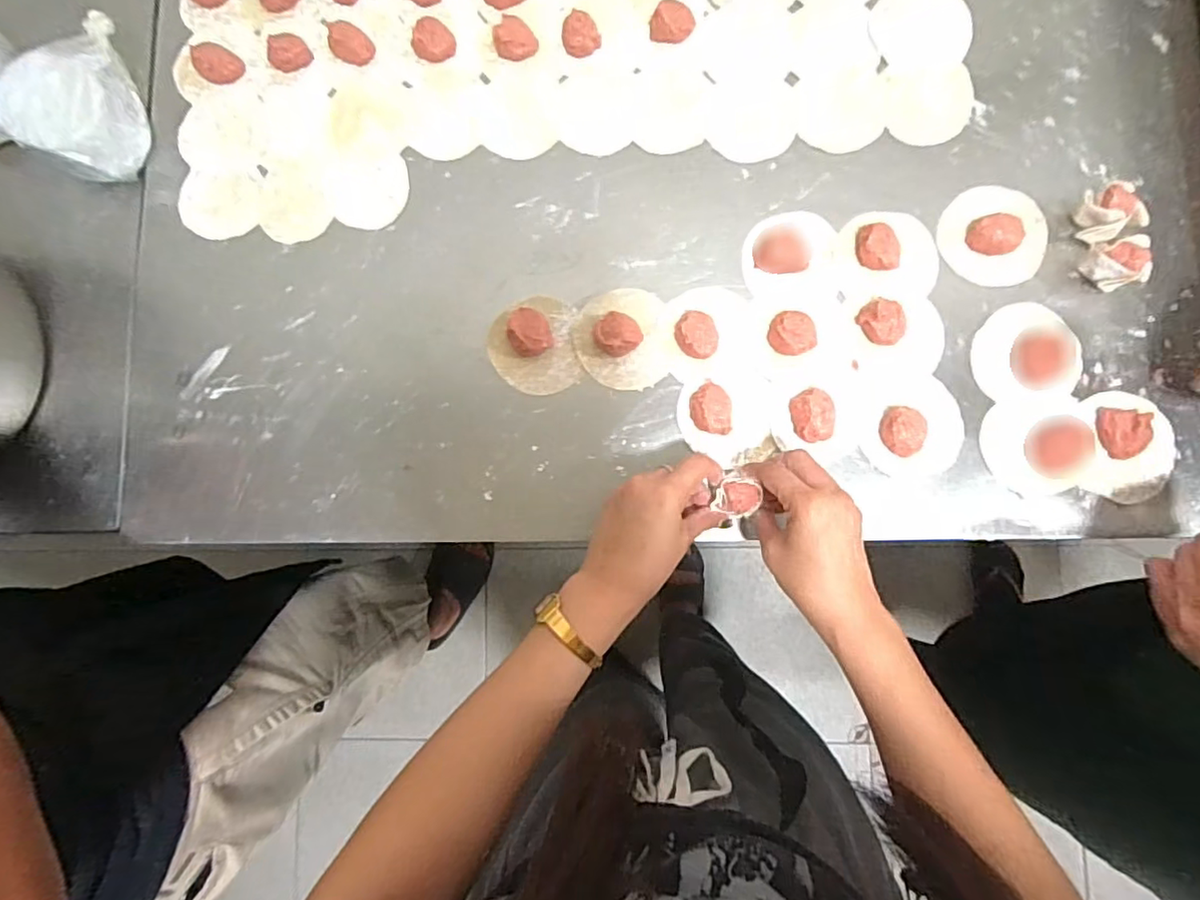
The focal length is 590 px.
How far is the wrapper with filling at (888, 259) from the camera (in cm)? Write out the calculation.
Opposite edges: (838, 256), (939, 256)
True span ~ 8.2 cm
Span in the image = 939 - 838 = 101 px
Distance from the camera = focal length * true span / span in the image = 590 * 8.2 / 101 = 47.9 cm
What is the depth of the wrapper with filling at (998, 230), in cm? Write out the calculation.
Opposite edges: (935, 236), (1048, 236)
True span ~ 9.1 cm
Span in the image = 1048 - 935 = 113 px
Distance from the camera = focal length * true span / span in the image = 590 * 9.1 / 113 = 47.5 cm
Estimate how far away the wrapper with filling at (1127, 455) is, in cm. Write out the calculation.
Opposite edges: (1126, 392), (1126, 505)
True span ~ 8.8 cm
Span in the image = 505 - 392 = 113 px
Distance from the camera = focal length * true span / span in the image = 590 * 8.8 / 113 = 45.9 cm
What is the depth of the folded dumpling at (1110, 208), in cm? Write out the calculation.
Opposite edges: (1074, 236), (1147, 208)
True span ~ 6.2 cm
Span in the image = sqrt((1147 - 1074)**2 + (236 - 208)**2) = 78 px
Distance from the camera = focal length * true span / span in the image = 590 * 6.2 / 78 = 46.9 cm
